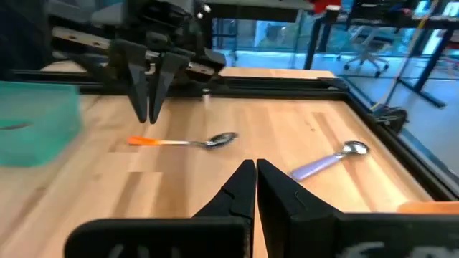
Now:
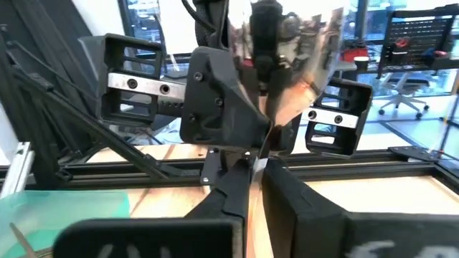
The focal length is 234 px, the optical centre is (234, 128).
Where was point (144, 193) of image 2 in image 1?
[97, 98]
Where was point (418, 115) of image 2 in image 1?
[377, 72]
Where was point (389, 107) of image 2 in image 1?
[354, 63]
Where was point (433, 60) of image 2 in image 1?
[398, 17]
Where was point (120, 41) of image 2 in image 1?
moved
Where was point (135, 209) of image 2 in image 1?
[89, 109]
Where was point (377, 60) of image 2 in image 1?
[348, 12]
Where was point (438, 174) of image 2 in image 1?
[348, 100]
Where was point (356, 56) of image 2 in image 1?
[329, 4]
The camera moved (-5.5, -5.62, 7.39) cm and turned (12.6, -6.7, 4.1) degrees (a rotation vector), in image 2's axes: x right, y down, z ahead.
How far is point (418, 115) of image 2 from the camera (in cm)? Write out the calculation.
Same point in image 1: (377, 72)
Lens distortion: small
Without the rotation = (377, 72) rotated by (-12.6, 6.7, -4.1) degrees = (409, 111)
Disparity in x = 409 - 418 = -9 px, too small to triangulate
Estimated depth ≈ 288.0 cm
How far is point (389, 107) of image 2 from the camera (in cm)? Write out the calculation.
Same point in image 1: (354, 63)
Lens distortion: small
Without the rotation = (354, 63) rotated by (-12.6, 6.7, -4.1) degrees = (382, 104)
Disparity in x = 382 - 389 = -7 px, too small to triangulate
Estimated depth ≈ 315.3 cm
